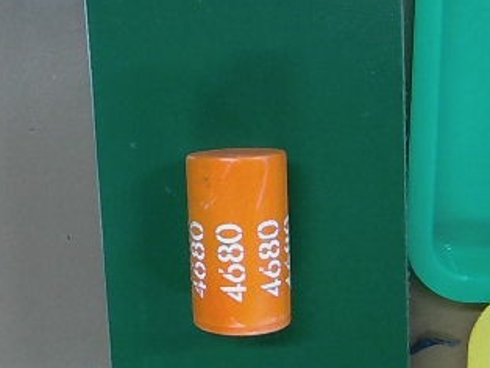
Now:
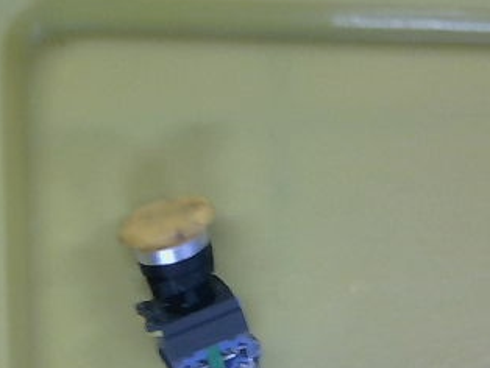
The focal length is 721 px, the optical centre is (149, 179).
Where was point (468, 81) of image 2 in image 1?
out of view
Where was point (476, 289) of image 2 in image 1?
out of view
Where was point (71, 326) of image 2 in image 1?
out of view
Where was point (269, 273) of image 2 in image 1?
out of view
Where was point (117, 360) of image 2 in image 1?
out of view
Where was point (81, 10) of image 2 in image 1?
out of view
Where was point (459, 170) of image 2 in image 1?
out of view
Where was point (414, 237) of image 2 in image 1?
out of view
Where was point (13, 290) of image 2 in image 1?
out of view
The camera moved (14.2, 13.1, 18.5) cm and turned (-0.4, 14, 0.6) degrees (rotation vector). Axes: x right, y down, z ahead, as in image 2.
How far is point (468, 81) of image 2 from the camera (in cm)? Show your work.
Same point in image 1: out of view, so can't triangulate
Estimated depth ≈ 31.3 cm
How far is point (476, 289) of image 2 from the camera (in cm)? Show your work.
Same point in image 1: out of view, so can't triangulate
Estimated depth ≈ 33.0 cm
